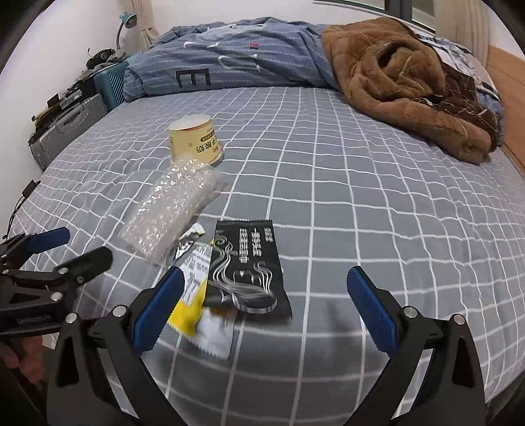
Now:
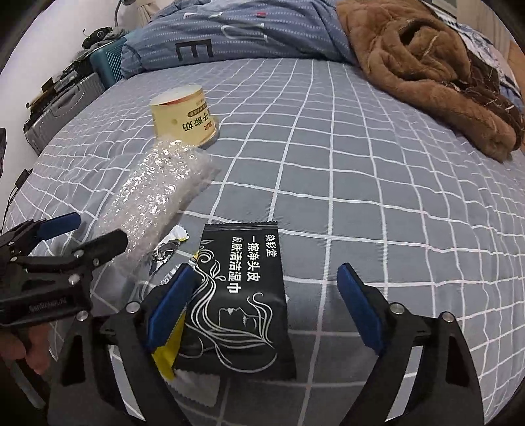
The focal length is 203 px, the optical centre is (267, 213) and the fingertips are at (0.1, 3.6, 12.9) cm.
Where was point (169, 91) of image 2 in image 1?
[182, 119]
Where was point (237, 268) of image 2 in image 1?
[244, 247]
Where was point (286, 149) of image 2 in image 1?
[278, 167]
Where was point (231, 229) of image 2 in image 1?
[238, 224]
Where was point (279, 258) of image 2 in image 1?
[274, 243]
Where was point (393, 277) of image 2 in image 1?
[364, 255]
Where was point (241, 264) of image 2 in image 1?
[248, 245]
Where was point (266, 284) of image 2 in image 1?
[266, 257]
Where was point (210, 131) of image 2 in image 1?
[217, 153]
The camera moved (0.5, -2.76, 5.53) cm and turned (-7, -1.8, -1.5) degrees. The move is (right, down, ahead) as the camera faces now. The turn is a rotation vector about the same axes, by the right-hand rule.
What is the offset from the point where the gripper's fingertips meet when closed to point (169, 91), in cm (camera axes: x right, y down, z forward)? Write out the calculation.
Same point in image 1: (182, 119)
Lens distortion: too large to triangulate
Estimated depth ≈ 19.4 cm
Right of the camera ≈ -12.0 cm
Down from the camera ≈ -15.0 cm
From the fingertips = (right, down, depth) - fingertips = (-12.0, -15.0, 19.4) - (0.1, 3.6, 12.9) = (-12.1, -18.6, 6.5) cm
If I closed now, would that point be between the fingertips? no
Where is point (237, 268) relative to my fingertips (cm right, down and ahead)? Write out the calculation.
Same point in image 1: (244, 247)
Lens distortion: small
Without the rotation = (244, 247) rotated by (7, 1.8, 1.5) degrees = (250, 221)
Shift in y = 221 - 268 = -47 px
Pixels from centre = 221 - 213 = 8 px
Depth = (focal length · move down - pixels from centre · move ahead) / shift = (203 · (-2.76) - 8 · 5.53) / (-47) = (-560.28 - 44.24) / (-47) = -604.52 / (-47) = 12.9 cm
Right of the camera = (x - centre x) · depth / focal length = (237 - 267) · 12.9 / 203 = -1.9 cm
Down from the camera = (y - centre y) · depth / focal length = (268 - 213) · 12.9 / 203 = 3.5 cm
From the fingertips = (right, down, depth) - fingertips = (-1.9, 3.5, 12.9) - (0.1, 3.6, 12.9) = (-2.0, -0.1, 0.0) cm
If I closed now, would that point be between the fingertips? maybe
